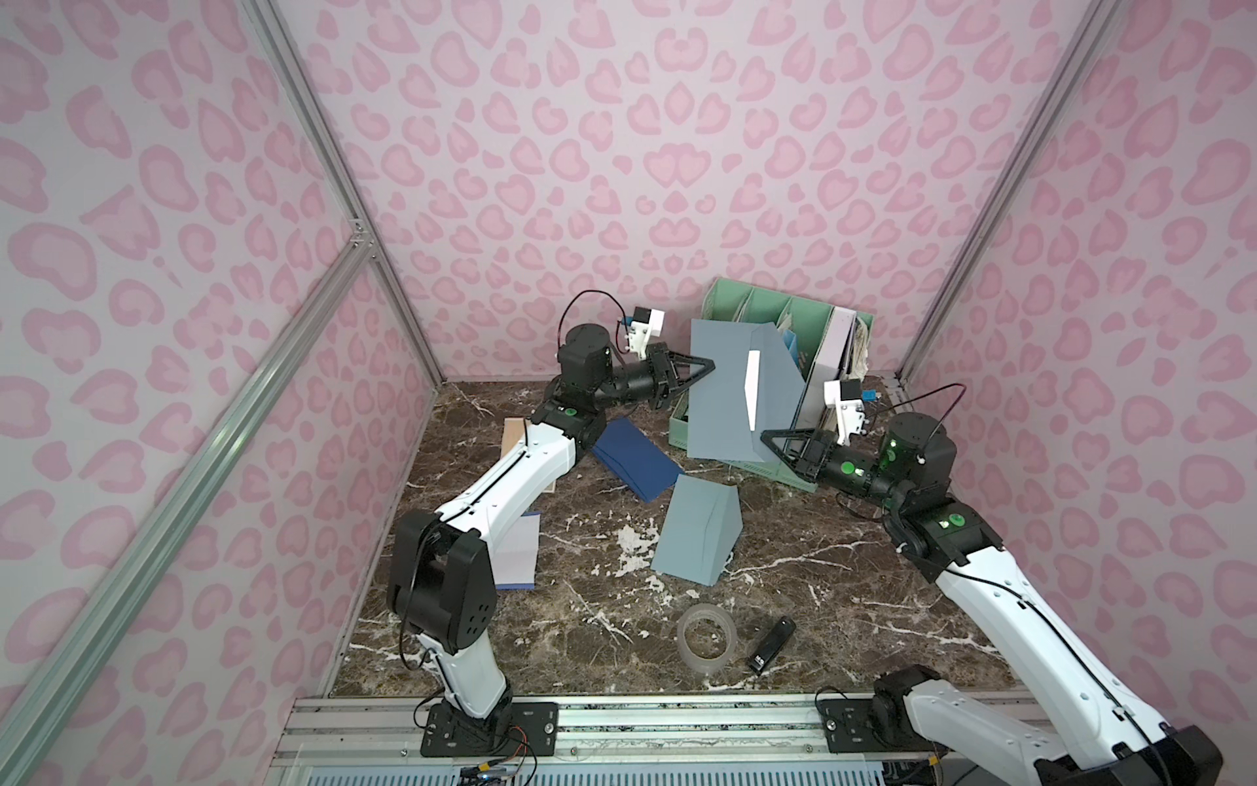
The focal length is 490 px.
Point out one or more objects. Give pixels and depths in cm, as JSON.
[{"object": "small black stapler", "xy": [770, 648], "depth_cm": 79.6}, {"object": "clear tape roll", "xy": [711, 610], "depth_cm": 82.7}]
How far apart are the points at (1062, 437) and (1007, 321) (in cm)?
25.4
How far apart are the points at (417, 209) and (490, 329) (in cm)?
30.0
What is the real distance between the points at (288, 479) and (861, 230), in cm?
112.5
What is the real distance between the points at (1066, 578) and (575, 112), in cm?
113.7
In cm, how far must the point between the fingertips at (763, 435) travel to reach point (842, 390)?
12.2
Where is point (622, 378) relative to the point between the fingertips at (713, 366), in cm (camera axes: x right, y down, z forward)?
-13.2, 2.2, -5.0
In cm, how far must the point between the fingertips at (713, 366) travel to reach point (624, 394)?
14.5
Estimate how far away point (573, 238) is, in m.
0.997
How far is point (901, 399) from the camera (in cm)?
121.5
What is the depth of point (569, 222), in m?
0.974
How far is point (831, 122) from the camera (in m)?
0.841
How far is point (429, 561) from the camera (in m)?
0.518
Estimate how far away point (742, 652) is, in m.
0.824
